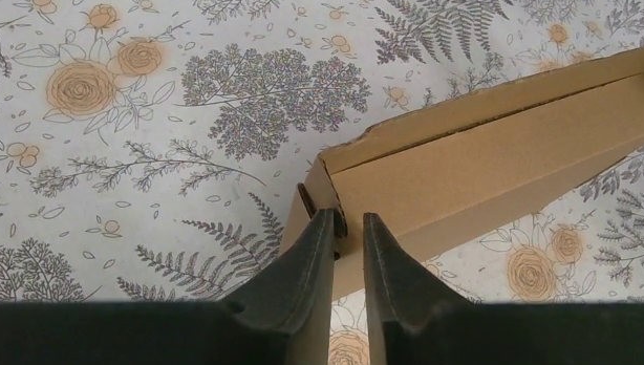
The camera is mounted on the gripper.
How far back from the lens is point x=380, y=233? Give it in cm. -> The camera is 12.2 cm from point x=380, y=233.
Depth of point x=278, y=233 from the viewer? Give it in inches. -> Roughly 11.4 in.
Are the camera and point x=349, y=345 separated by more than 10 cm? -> yes
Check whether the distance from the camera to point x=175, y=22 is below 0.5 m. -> yes
